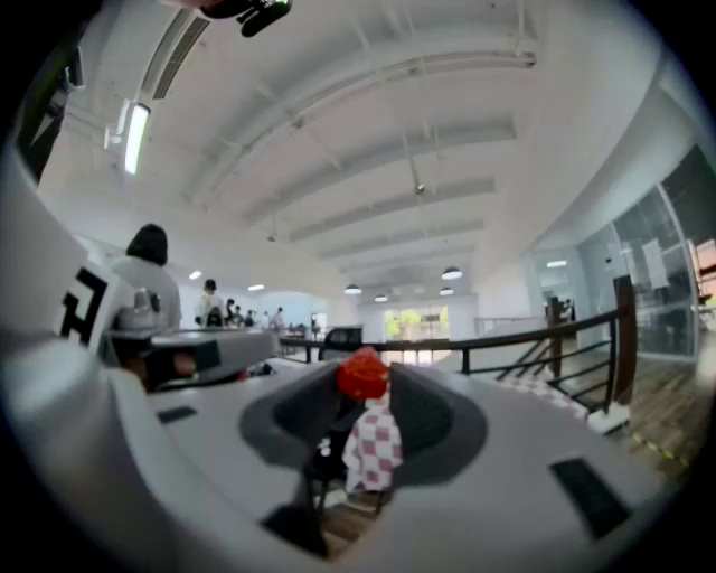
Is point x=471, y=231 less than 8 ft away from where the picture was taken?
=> no
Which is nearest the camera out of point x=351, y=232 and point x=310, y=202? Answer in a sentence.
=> It's point x=310, y=202.
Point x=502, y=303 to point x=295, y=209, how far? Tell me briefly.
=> Best guess: 20.6 ft.
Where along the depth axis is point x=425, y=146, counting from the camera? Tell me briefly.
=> Estimated at 6.9 ft.
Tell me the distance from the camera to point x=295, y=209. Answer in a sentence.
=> Point x=295, y=209 sits about 12.9 ft away.
